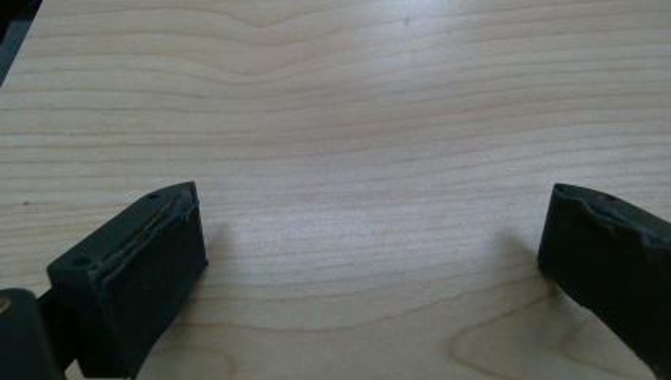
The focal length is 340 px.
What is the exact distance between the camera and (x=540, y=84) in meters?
0.138

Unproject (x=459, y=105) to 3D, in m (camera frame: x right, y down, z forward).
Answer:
(0.049, -0.033, 0.134)

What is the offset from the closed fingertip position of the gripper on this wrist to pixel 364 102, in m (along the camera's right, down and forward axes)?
(0.002, -0.041, 0.024)

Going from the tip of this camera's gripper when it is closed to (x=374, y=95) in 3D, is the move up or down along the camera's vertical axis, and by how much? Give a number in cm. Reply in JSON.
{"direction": "up", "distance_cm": 4.4}

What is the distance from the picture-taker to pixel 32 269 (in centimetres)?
10.9

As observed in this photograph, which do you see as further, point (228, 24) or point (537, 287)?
point (228, 24)

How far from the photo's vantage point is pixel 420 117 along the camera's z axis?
0.433ft

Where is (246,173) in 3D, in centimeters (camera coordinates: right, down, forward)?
(-3.2, -0.6, 12.3)

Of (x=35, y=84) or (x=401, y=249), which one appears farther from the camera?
(x=35, y=84)

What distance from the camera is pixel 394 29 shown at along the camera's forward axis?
0.153 metres

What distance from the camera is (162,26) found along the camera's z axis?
158 millimetres

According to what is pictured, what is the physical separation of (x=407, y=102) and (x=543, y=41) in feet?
0.230

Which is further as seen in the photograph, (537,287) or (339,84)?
(339,84)

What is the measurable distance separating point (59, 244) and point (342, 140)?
0.336ft

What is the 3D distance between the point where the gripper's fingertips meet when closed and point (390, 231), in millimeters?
11

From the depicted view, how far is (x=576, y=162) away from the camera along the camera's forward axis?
4.81 inches

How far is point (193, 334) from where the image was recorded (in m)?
0.095

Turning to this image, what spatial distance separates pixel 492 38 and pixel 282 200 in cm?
11.6

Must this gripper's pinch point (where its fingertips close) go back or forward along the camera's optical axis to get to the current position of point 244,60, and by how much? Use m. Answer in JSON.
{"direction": "forward", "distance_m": 0.035}

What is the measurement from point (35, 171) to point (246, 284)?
91mm

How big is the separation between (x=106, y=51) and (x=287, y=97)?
87 mm

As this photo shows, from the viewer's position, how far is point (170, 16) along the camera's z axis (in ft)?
0.527

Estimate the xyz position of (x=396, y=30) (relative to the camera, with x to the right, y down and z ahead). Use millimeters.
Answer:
(28, -71, 152)

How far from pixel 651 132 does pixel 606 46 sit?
44mm

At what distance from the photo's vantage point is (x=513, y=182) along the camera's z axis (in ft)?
0.392
